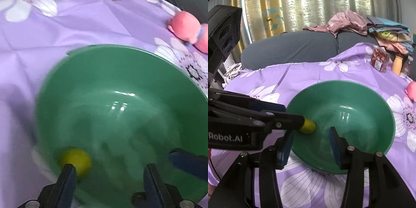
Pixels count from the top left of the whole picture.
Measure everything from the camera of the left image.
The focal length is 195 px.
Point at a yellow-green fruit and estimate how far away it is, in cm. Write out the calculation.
Location: (79, 160)
Opposite edges: (64, 152), (88, 170)
Span in pixels = sqrt((88 - 64)^2 + (170 - 152)^2) = 30 px
Physical span: about 3.2 cm
Depth = focal length * physical span / span in pixels = 195 * 3.2 / 30 = 20.8 cm
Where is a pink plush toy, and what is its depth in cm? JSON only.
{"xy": [197, 34], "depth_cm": 47.2}
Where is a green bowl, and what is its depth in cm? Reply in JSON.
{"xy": [129, 98], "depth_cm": 28.5}
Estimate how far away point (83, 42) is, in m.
0.317
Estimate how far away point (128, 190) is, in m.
0.218
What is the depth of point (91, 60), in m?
0.233
